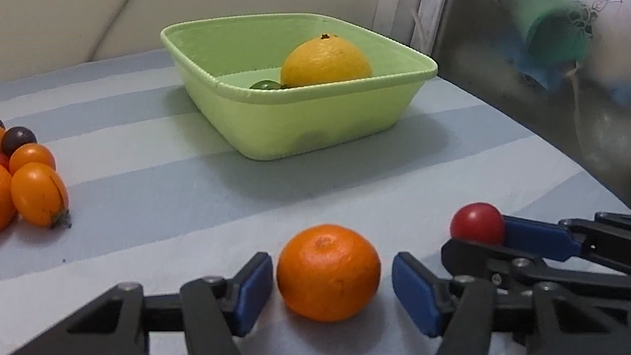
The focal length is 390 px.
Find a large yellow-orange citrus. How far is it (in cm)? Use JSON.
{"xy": [326, 60], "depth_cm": 24.3}
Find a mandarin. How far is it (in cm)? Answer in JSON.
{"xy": [329, 271], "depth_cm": 13.3}
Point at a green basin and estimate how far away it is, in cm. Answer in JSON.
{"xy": [308, 122], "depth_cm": 22.0}
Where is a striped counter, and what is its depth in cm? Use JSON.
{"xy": [133, 209], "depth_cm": 17.9}
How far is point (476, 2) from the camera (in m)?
0.49
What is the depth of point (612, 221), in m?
0.16
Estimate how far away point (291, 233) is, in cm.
18.7
